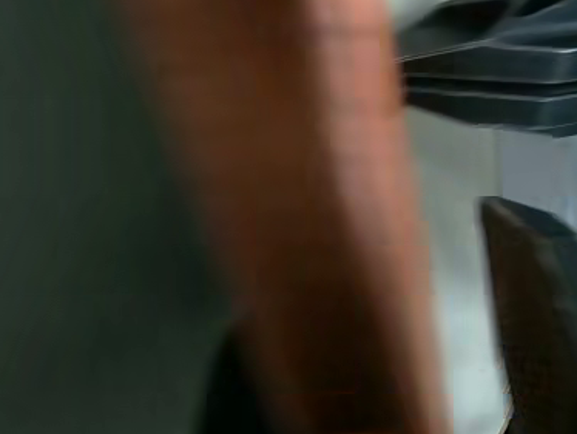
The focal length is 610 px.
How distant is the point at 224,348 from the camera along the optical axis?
0.07m

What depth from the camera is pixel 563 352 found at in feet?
0.20

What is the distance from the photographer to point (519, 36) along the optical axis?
91 millimetres

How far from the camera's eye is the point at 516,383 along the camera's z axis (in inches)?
3.04

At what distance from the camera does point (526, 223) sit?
0.253 feet

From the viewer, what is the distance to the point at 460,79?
9.6cm
